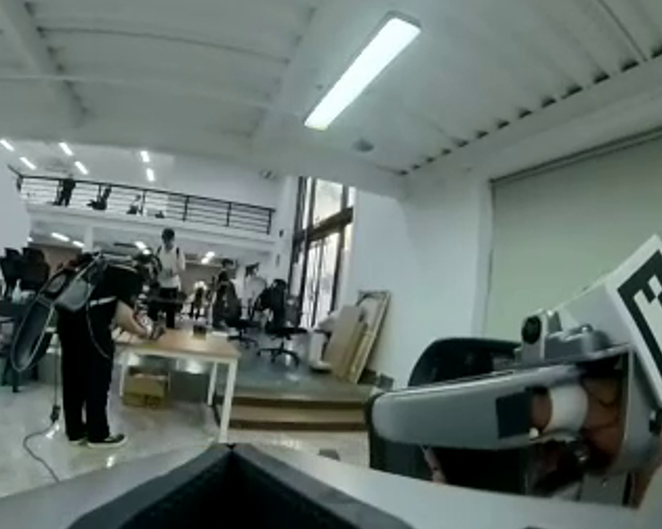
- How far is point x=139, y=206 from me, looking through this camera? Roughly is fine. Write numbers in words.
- Four hundred seventy centimetres
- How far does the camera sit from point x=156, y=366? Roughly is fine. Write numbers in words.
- Two hundred eighty-one centimetres
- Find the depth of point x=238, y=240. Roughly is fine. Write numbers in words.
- Five hundred thirty-five centimetres
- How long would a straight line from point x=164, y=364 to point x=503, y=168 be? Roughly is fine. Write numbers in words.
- Three hundred eighty-six centimetres
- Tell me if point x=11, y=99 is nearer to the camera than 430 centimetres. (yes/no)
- Yes
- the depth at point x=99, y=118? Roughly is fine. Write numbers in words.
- Two hundred fifty centimetres
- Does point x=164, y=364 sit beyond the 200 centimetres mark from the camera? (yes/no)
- Yes
